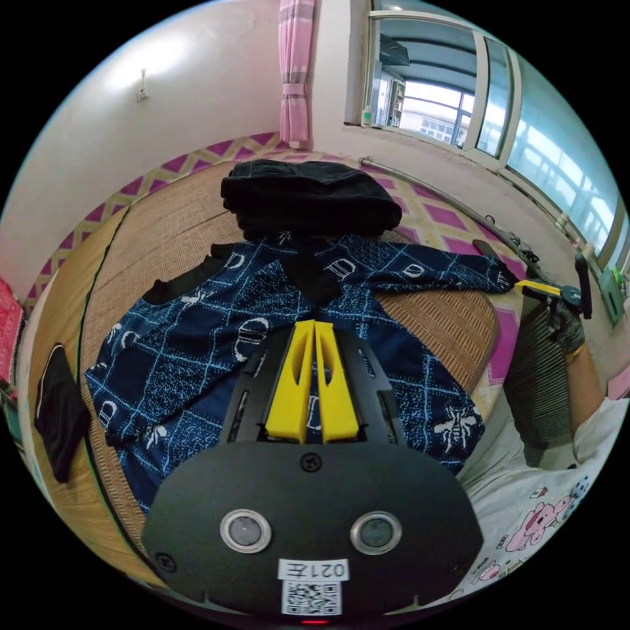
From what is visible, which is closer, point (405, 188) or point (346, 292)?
point (346, 292)

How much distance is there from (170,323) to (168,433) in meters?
0.161

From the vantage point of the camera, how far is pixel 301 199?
0.925 feet

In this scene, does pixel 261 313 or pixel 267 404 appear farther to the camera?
pixel 261 313

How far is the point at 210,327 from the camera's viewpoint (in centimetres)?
23.1

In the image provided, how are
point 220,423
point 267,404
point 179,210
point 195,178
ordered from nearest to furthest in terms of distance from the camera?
point 267,404, point 220,423, point 179,210, point 195,178

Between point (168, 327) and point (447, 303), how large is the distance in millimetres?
457

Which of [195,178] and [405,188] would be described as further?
[195,178]

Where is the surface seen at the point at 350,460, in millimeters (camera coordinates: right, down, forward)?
(10, 42, 46)

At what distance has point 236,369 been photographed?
0.686ft

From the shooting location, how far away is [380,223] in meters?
0.332

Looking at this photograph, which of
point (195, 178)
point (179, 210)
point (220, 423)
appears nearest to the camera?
point (220, 423)

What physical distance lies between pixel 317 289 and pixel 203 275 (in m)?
0.209

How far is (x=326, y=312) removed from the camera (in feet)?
0.831

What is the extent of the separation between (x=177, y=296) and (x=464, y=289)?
527mm

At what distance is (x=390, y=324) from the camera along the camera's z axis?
237mm

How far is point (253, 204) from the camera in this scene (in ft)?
0.922

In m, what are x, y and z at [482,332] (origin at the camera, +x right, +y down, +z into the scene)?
(0.289, 0.020, 0.247)

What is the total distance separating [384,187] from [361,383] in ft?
2.570

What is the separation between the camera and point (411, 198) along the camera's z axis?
1.797ft

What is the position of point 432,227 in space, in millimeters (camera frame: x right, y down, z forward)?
(329, -270, 434)

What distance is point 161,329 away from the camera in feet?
0.743

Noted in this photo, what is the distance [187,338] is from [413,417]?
0.307m
